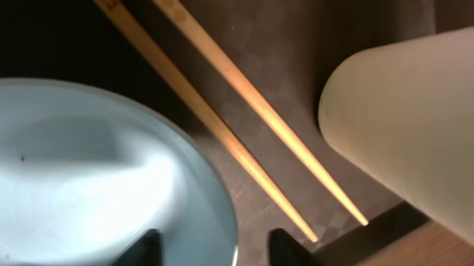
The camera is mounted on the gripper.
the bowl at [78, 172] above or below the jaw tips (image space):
Above.
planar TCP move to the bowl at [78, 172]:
Left: 0.059 m / up: 0.010 m.
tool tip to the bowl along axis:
0.031 m.
